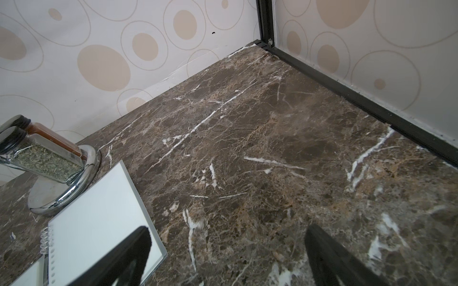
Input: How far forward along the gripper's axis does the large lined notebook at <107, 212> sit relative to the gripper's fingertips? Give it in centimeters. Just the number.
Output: 11.9
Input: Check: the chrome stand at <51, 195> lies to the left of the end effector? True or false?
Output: True
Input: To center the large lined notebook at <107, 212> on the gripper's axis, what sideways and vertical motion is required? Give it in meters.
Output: left by 0.196 and down by 0.123
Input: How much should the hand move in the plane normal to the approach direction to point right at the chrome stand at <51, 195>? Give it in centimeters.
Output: left by 33.7 and down by 13.2
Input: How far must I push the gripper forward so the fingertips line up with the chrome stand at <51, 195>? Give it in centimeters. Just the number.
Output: 16.4
